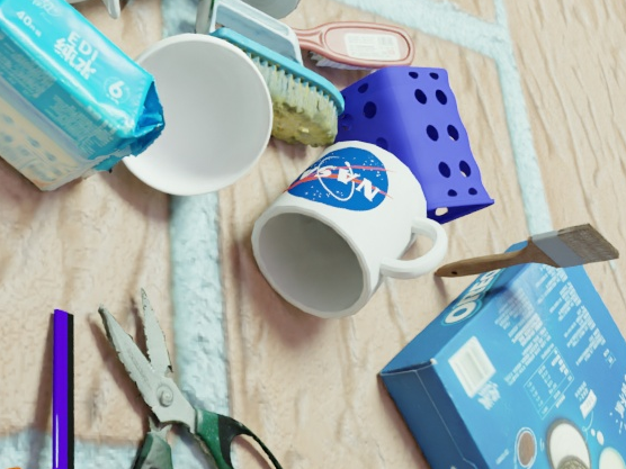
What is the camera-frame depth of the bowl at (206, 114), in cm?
68.2
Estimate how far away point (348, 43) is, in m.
0.815
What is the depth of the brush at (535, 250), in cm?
78.8
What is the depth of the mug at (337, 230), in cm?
71.4
